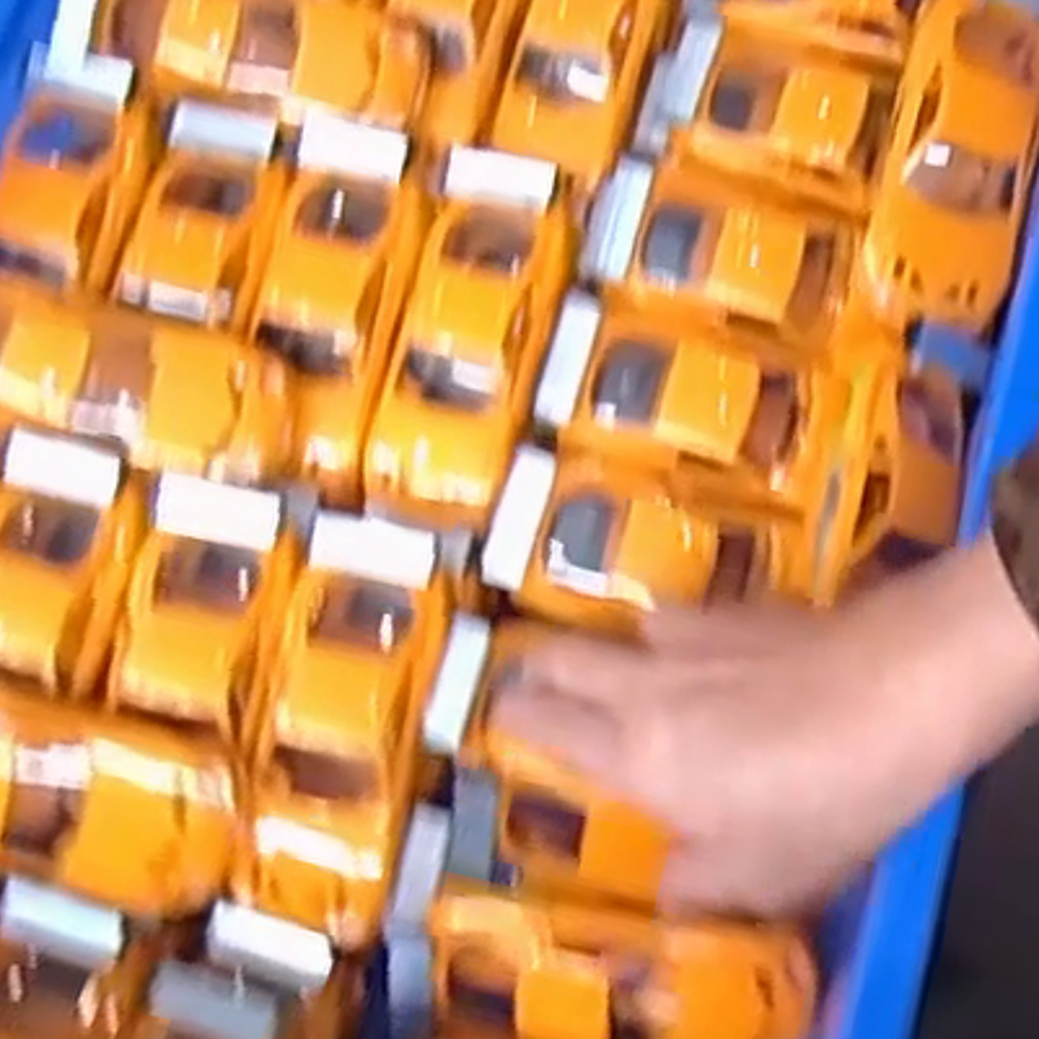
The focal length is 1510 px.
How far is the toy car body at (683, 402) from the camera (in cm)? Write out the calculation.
Edges: (565, 369), (827, 436)
True span ≈ 9.3 cm
Span in pixels = √((827 − 565)² + (436 − 369)²) = 270 px
Depth = focal length × true span / span in pixels = 1510 × 9.3 / 270 = 52.0 cm
